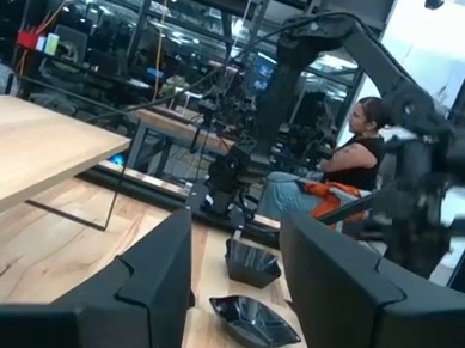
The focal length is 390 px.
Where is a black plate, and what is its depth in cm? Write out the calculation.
Pixel: (257, 327)
Edges: (216, 298), (282, 345)
Size in the image = √((282 − 216)² + (345 − 298)²) = 81 px
Real size ≈ 9.1 cm
Depth = focal length × real size ÷ size in the image = 390 × 9.1 ÷ 81 = 43.8 cm
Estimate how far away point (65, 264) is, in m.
0.470
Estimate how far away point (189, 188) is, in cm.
90.3
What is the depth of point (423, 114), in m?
0.507
